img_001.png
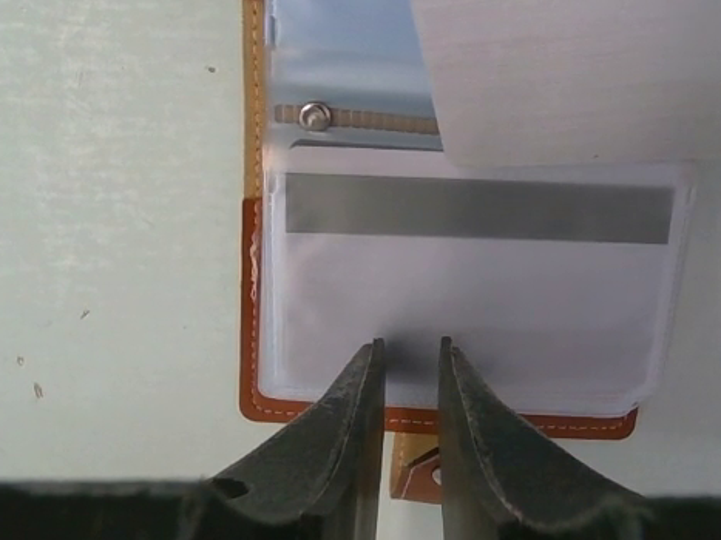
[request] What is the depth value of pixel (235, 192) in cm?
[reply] 15.8
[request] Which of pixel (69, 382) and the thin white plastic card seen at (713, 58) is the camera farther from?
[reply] pixel (69, 382)
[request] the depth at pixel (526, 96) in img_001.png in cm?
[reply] 11.1
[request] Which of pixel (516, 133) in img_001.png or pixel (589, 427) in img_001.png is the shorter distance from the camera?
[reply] pixel (516, 133) in img_001.png
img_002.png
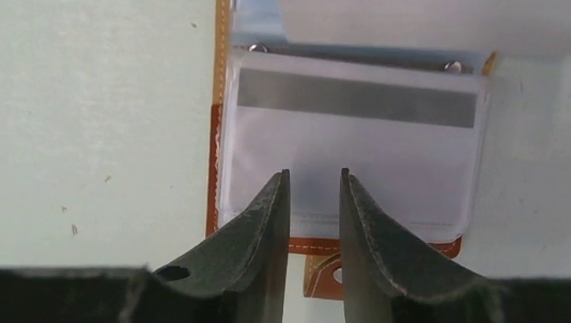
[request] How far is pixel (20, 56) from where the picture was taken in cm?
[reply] 16.6
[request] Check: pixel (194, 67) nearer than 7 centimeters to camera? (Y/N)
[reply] N
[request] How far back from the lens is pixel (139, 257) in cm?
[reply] 19.1
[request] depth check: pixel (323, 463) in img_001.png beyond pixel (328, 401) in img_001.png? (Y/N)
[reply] N
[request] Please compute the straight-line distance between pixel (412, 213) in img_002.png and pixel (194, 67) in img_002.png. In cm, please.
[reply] 9.7
